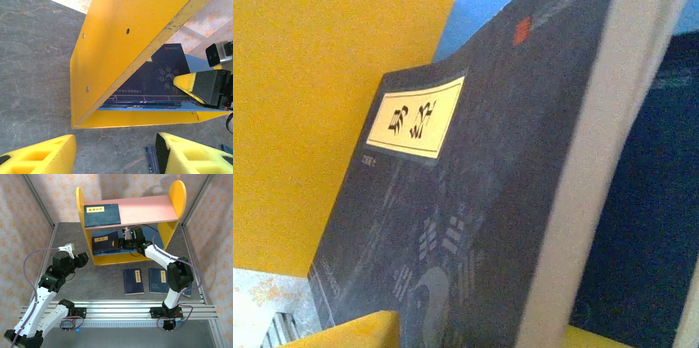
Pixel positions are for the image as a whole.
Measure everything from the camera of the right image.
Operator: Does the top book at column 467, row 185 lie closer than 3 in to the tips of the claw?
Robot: yes
